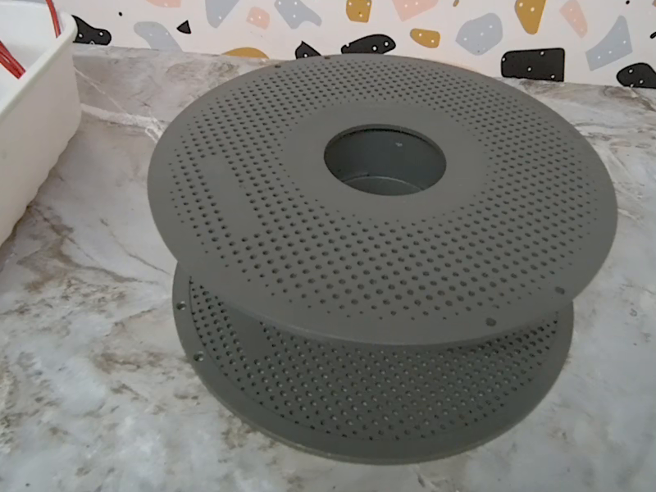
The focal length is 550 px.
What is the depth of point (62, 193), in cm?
31.1
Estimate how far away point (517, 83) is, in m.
0.486
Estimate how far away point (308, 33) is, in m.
0.481
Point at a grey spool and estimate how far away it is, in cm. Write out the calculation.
Position in the image: (370, 231)
Opposite edges: (176, 259), (604, 259)
Apparent size = 604 - 176 = 428 px
Physical size ~ 15.3 cm
Distance = focal length * physical size / apparent size = 550 * 15.3 / 428 = 19.7 cm
